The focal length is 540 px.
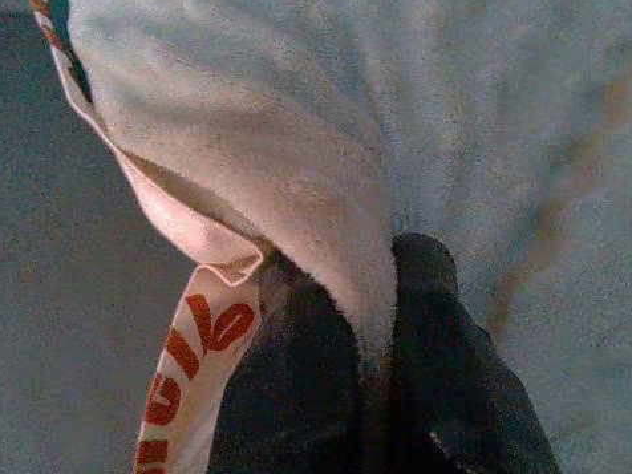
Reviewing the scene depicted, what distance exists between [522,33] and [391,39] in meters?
0.028

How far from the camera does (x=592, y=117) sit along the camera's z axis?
0.358 feet

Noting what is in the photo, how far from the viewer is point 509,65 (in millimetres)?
111

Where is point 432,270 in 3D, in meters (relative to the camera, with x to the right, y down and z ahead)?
(0.015, 0.004, 0.071)

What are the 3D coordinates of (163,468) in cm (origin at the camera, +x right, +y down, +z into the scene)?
(-2.7, 4.1, 9.6)

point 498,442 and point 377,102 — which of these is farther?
point 377,102

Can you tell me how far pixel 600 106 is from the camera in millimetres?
110

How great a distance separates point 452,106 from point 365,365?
63 mm

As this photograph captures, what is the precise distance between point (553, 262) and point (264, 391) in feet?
0.211

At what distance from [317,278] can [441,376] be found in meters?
0.018

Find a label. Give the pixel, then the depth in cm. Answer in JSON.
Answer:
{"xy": [190, 380], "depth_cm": 10.1}

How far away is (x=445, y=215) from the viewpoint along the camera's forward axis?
10.0cm

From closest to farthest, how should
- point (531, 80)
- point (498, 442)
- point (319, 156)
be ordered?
1. point (498, 442)
2. point (319, 156)
3. point (531, 80)

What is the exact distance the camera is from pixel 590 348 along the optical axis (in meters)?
0.095

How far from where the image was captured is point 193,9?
10.3cm

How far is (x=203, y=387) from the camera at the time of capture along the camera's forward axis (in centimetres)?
10.1

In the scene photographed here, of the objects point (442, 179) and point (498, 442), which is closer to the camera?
point (498, 442)

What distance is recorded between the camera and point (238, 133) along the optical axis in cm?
8.5
